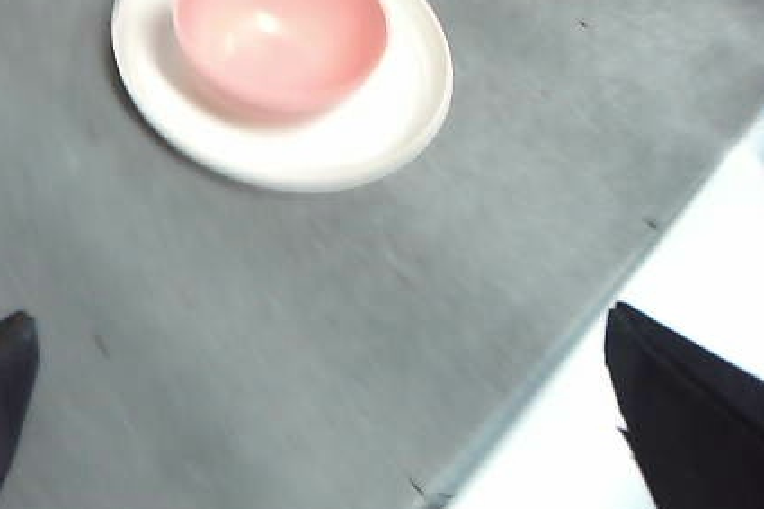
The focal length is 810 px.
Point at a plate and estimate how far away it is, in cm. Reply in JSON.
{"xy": [410, 99], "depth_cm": 50.5}
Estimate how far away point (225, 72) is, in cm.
47.7
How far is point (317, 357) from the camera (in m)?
0.40
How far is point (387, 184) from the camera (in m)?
0.47
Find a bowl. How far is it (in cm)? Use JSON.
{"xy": [279, 26], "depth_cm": 50.7}
